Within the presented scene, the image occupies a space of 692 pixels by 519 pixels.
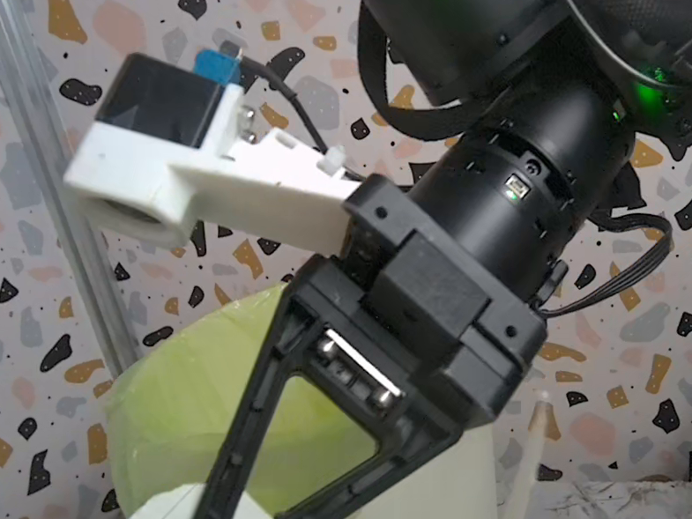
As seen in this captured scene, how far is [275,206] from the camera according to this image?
0.192 metres

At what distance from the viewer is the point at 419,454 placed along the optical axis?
0.168 metres

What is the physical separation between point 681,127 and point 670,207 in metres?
0.441

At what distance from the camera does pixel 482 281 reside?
154 millimetres

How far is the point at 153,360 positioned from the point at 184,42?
380 millimetres

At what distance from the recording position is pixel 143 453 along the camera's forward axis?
38.5cm

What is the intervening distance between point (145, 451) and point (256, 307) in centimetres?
20.1

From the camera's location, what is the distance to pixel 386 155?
68.8 centimetres

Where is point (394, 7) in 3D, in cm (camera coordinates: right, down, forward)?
(1.8, -8.1, 20.8)

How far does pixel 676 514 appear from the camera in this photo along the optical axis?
57.5 centimetres

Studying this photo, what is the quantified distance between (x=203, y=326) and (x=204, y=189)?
1.203 ft

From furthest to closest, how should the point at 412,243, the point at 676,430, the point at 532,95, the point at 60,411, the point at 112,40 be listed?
1. the point at 60,411
2. the point at 112,40
3. the point at 676,430
4. the point at 532,95
5. the point at 412,243

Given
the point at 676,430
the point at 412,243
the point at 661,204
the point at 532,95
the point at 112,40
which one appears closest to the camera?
the point at 412,243

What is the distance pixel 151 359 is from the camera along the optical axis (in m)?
0.503

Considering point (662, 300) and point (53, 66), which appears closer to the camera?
point (662, 300)

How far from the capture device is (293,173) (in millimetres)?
186

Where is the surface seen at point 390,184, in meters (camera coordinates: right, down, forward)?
(0.013, -0.018, 0.160)

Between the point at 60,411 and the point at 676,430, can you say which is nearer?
the point at 676,430

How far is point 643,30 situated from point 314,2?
530 millimetres

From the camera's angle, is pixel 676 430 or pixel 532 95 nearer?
pixel 532 95

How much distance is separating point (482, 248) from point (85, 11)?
0.707 metres

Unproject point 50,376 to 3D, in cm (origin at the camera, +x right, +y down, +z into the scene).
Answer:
(-32.8, 12.9, 81.4)

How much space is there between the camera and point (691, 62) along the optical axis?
0.600 ft
